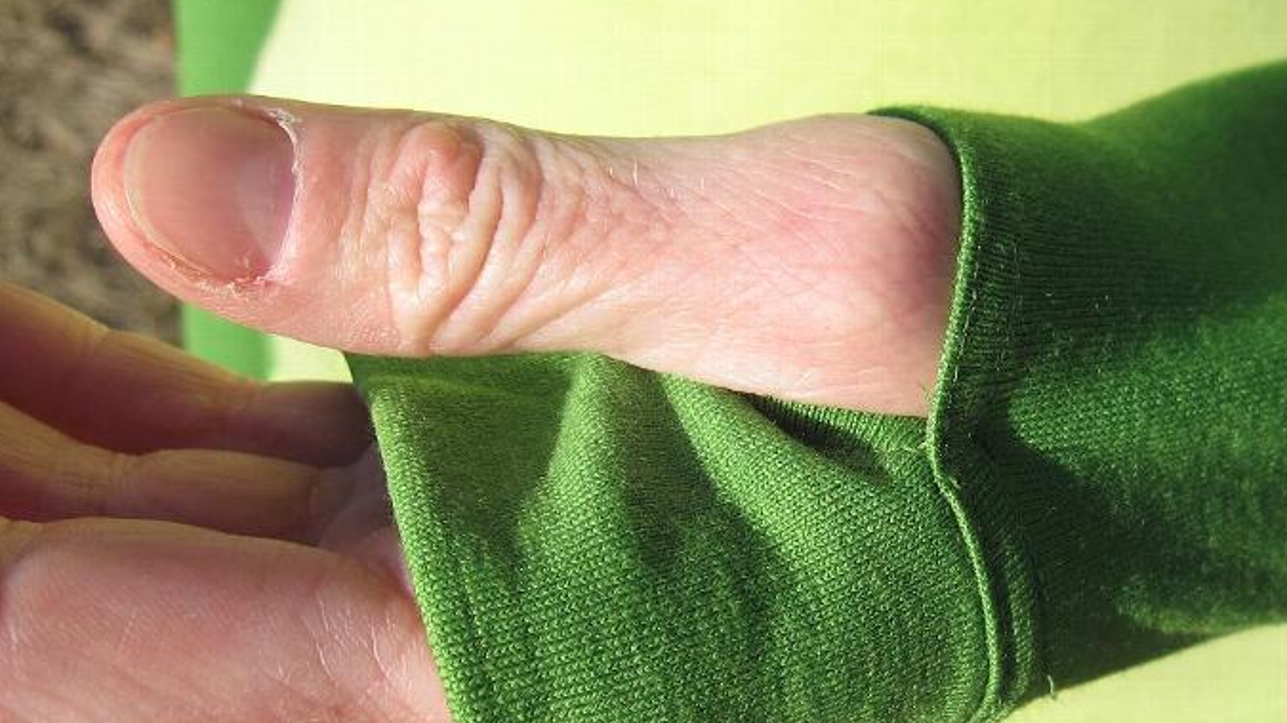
<question>Checking: how far is the dark green sleeve cuff from my camera right now?
A. 40.7 cm
B. 19.6 cm
C. 28.3 cm</question>
<answer>B</answer>
<question>Do you think the surface at (832,79) or the surface at (515,535) is closer to the camera?
A. the surface at (832,79)
B. the surface at (515,535)</question>
<answer>B</answer>
<question>How far apart are the surface at (170,191) and the dark green sleeve cuff seen at (668,588) in real space, point to point?
A. 1.7 cm
B. 3.1 cm
C. 5.4 cm
D. 1.0 cm</question>
<answer>C</answer>
